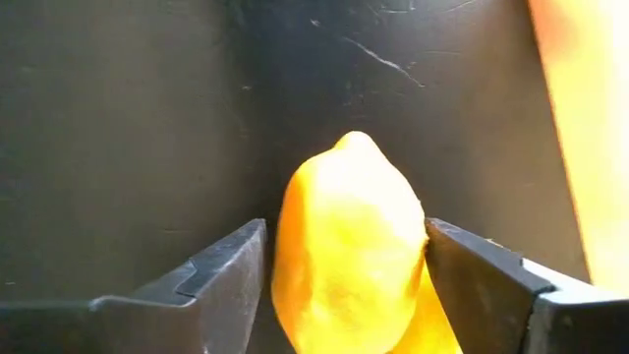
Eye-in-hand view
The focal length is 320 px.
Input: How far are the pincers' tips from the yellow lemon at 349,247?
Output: Around 1.7 cm to the yellow lemon at 349,247.
